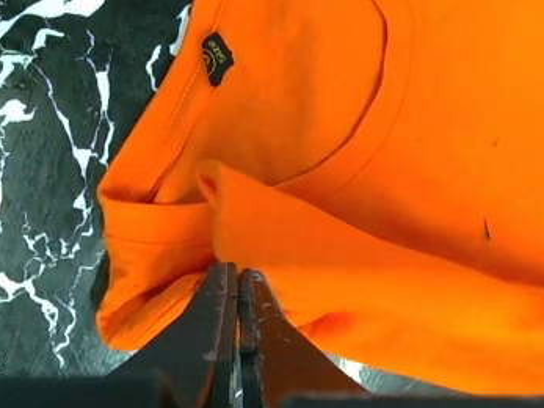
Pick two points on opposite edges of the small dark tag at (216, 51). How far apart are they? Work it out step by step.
Physical size ≈ 1.9 cm
Edges: (212, 33), (223, 77)
Size in pixels = √((223 - 212)² + (77 - 33)²) = 45 px
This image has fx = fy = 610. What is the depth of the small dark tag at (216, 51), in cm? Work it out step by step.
Distance = focal length · physical size / size in pixels = 610 · 1.9 / 45 = 25.8 cm
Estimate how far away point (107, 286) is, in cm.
28.1
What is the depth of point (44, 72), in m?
0.258
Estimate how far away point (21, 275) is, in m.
0.270
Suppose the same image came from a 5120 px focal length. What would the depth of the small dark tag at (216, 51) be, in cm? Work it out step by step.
Distance = focal length · physical size / size in pixels = 5120 · 1.9 / 45 = 216.2 cm
